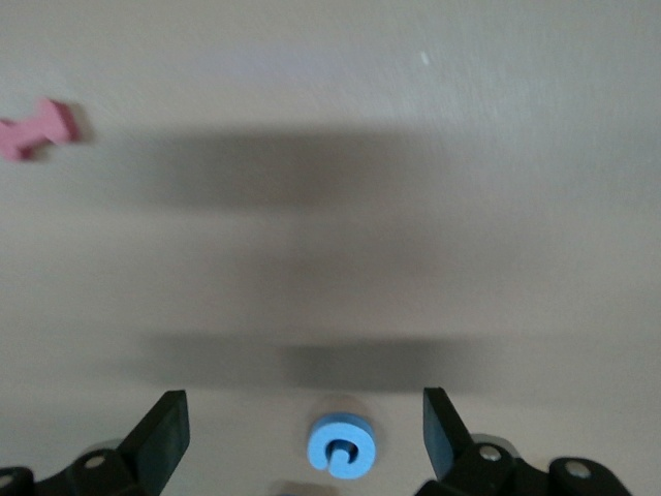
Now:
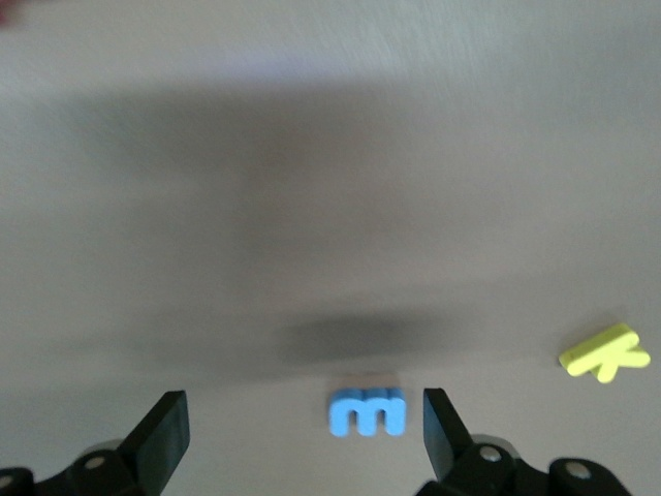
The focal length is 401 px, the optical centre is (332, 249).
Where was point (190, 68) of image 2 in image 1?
[178, 213]
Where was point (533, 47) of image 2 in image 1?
[468, 230]
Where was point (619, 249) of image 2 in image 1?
[547, 406]
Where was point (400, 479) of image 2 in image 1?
out of view
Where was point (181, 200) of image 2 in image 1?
[158, 314]
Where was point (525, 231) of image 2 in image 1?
[459, 379]
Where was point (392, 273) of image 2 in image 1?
[336, 399]
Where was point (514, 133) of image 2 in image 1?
[450, 297]
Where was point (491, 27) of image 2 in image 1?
[431, 211]
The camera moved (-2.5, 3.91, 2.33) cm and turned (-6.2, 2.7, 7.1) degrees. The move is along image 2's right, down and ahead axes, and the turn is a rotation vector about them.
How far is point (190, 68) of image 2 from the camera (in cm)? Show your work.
Same point in image 1: (178, 213)
Lens distortion: small
Corrected for the turn = (178, 213) rotated by (6.2, -2.7, -7.1) degrees = (148, 189)
Shift in y = 189 − 68 = 121 px
Pixels from centre = 189 − 249 = -60 px
Depth = (focal length × move down − pixels from centre × move ahead) / shift = (401 × 3.91 − (-60) × 2.33) / 121 = (1567.91 − (-139.8)) / 121 = 1707.71 / 121 = 14.1 cm
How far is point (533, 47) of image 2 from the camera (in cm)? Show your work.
Same point in image 1: (468, 230)
Lens distortion: small
Corrected for the turn = (468, 230) rotated by (6.2, -2.7, -7.1) degrees = (443, 171)
Shift in y = 171 − 47 = 124 px
Pixels from centre = 171 − 249 = -78 px
Depth = (focal length × move down − pixels from centre × move ahead) / shift = (401 × 3.91 − (-78) × 2.33) / 124 = (1567.91 − (-181.74)) / 124 = 1749.65 / 124 = 14.1 cm
